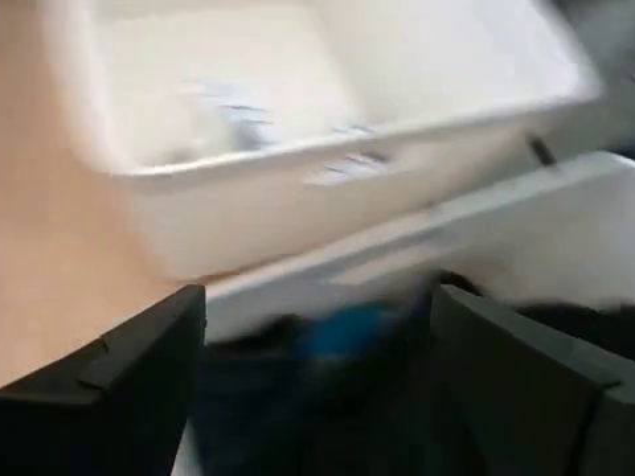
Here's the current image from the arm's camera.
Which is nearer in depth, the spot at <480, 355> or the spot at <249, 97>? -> spot at <480, 355>
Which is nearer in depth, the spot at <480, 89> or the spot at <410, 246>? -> spot at <410, 246>
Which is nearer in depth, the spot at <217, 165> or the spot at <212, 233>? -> spot at <217, 165>
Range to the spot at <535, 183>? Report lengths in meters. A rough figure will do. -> 0.25
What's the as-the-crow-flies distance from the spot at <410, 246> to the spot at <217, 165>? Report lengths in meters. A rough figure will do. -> 0.11
